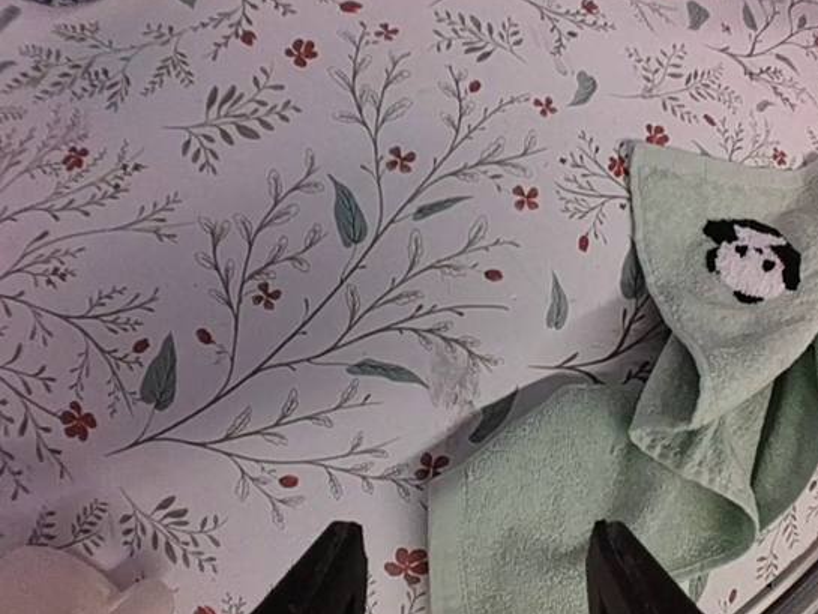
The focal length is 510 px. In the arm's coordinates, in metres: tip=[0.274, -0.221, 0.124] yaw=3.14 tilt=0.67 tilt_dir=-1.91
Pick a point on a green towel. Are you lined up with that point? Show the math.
Green towel: at (755, 255)
Going straight down, the gripper lands at: (404, 458)
Offset right in the picture ~ 0.177 m
Offset up in the picture ~ 0.094 m
Picture right, in the arm's axes = (cos(yaw), sin(yaw)) = (cos(3.14), sin(3.14)) = (-1.000, 0.002)
Picture up, in the arm's axes = (-sin(yaw), cos(yaw)) = (-0.002, -1.000)
Move = offset right * picture right + offset up * picture up = 0.177 * (-1.000, 0.002) + 0.094 * (-0.002, -1.000) = (-0.177, -0.094) m
New position = tip + move = (0.274, -0.221) + (-0.177, -0.094) = (0.097, -0.315) m
Distance to move = sqrt((-0.177)**2 + (-0.094)**2) = 0.200 m
Lined up (within 0.02 m)? 0.200 >= 0.02, so no
